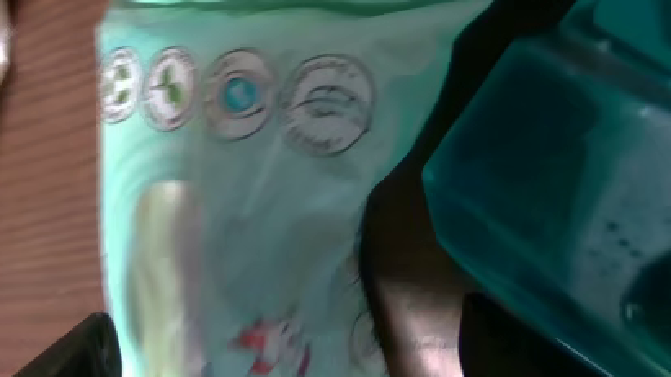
<question>how much deeper in the frame is the spot at pixel 38,41 than the spot at pixel 139,201
Answer in meters. Return JSON.</question>
<answer>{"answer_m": 0.042}</answer>
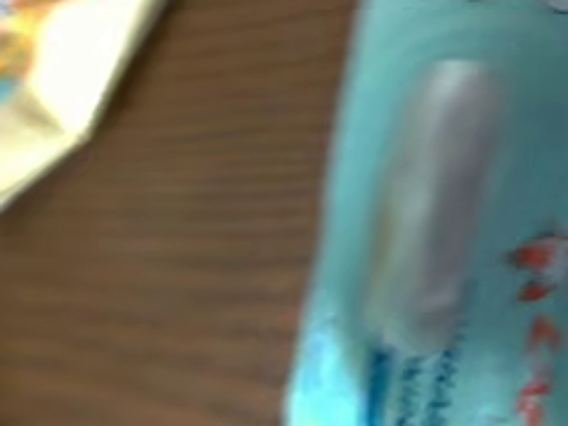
<question>how much deeper in the frame is the spot at pixel 126,410 than the spot at pixel 351,218
Answer in meters. Return JSON.</question>
<answer>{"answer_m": 0.077}</answer>
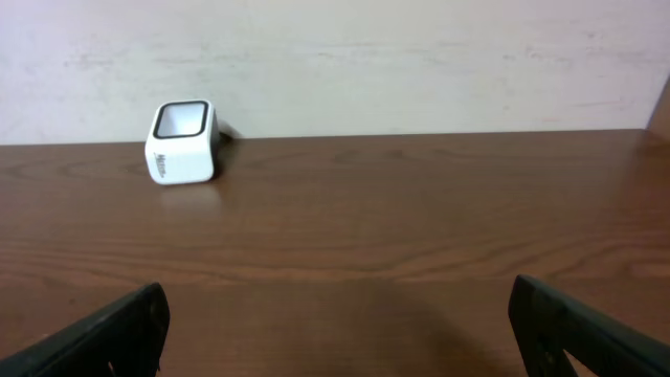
<question>how much deeper in the frame is the spot at pixel 95,59 than the spot at pixel 649,222
Answer in meters. Return JSON.</question>
<answer>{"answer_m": 0.166}</answer>
